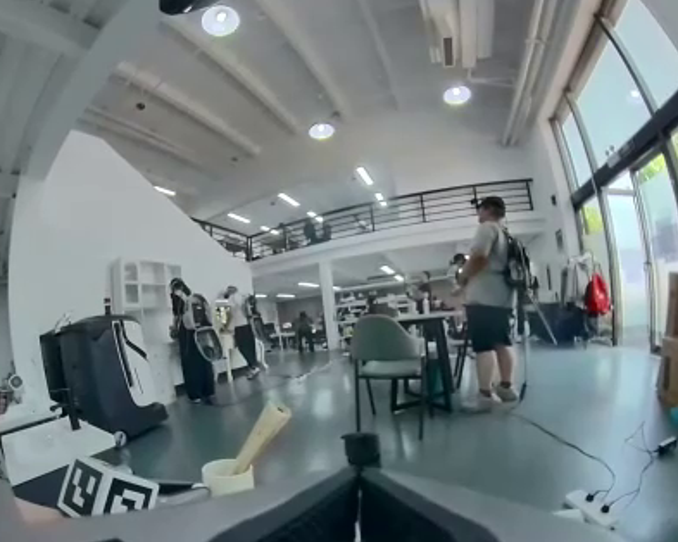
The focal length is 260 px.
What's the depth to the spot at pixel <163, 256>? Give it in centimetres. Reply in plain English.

The spot at pixel <163, 256> lies at roughly 345.2 centimetres from the camera.

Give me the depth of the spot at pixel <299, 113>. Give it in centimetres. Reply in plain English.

The estimated depth of the spot at pixel <299, 113> from the camera is 670.7 centimetres.

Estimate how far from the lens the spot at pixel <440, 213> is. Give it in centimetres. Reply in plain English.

The distance between the lens and the spot at pixel <440, 213> is 596.2 centimetres.

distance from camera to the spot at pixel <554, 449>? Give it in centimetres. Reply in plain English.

The camera is separated from the spot at pixel <554, 449> by 87.8 centimetres.

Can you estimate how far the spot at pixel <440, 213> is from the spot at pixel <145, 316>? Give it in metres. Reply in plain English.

The vector from the spot at pixel <145, 316> to the spot at pixel <440, 213> has a length of 5.989 metres.

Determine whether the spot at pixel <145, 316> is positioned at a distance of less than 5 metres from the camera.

yes

